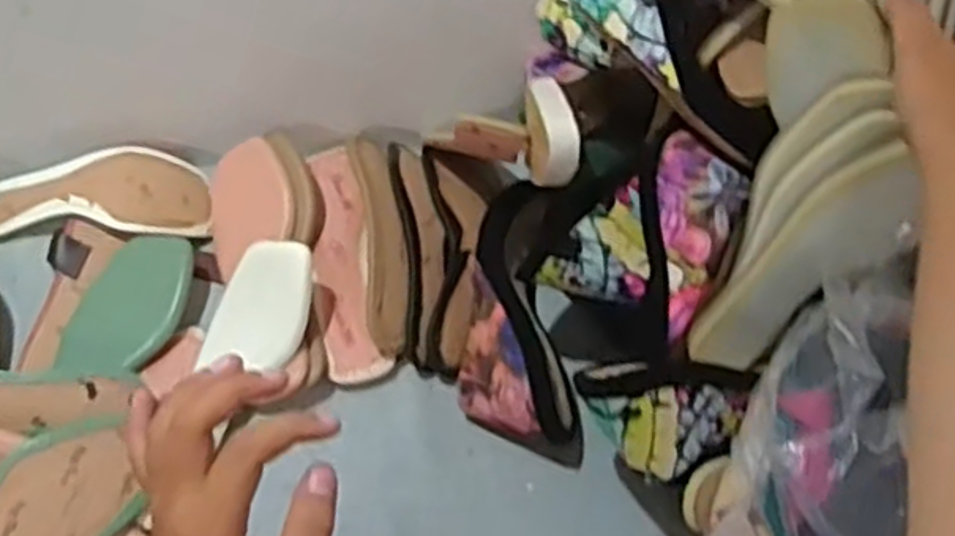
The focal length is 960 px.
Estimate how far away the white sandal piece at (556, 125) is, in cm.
71.1
